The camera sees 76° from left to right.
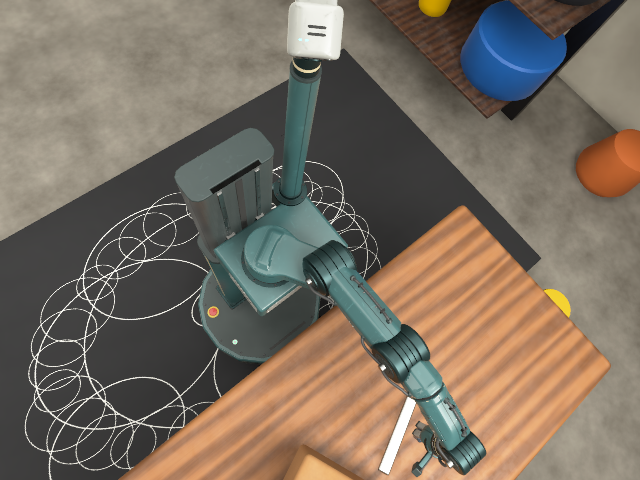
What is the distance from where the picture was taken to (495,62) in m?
1.883

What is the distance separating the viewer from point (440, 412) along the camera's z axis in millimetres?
766

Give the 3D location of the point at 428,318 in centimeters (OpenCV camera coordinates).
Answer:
(34.7, 25.1, 130.5)

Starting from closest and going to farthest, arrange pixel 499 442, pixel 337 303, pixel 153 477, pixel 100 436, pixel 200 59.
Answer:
pixel 337 303 → pixel 153 477 → pixel 499 442 → pixel 100 436 → pixel 200 59

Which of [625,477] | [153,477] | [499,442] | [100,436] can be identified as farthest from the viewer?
[625,477]

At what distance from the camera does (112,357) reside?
1856mm

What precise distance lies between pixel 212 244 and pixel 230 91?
1.669 meters

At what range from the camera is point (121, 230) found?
2051 millimetres

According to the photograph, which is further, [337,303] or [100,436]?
[100,436]

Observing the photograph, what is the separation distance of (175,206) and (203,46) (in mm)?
1075

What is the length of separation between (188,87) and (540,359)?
2.229m

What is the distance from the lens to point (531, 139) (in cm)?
256.9

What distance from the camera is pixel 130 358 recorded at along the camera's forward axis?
73.39 inches

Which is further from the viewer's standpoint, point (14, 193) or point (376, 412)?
point (14, 193)

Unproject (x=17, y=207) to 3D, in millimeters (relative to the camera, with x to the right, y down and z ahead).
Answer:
(-1511, -162, 2040)

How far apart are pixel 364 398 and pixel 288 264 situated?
0.529 metres

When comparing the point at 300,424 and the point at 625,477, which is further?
the point at 625,477

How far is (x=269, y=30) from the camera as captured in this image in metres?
2.598

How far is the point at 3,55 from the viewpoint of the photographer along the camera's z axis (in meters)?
2.308

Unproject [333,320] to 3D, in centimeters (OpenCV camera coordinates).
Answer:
(4.2, 25.0, 126.6)

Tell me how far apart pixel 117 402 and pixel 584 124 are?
3.123 m

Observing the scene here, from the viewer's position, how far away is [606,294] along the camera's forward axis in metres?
2.280

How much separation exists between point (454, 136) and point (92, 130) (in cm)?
208.4
